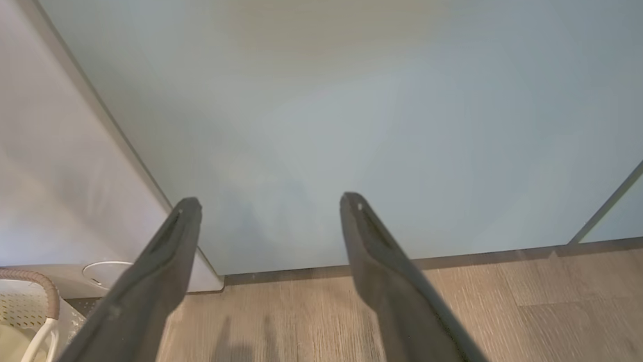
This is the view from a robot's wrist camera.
farthest of pixel (170, 180) and pixel (394, 269): Pixel (170, 180)
pixel (197, 323) observed depth: 47 centimeters
measured distance pixel (396, 199) to pixel (197, 323): 34 centimeters
sensor-to-pixel (396, 303) distance: 7 centimeters
far object pixel (49, 106) vs pixel (396, 199): Pixel (396, 199)
pixel (255, 135) depth from viewpoint: 24 centimeters
pixel (49, 106) distance from pixel (255, 135): 14 centimeters
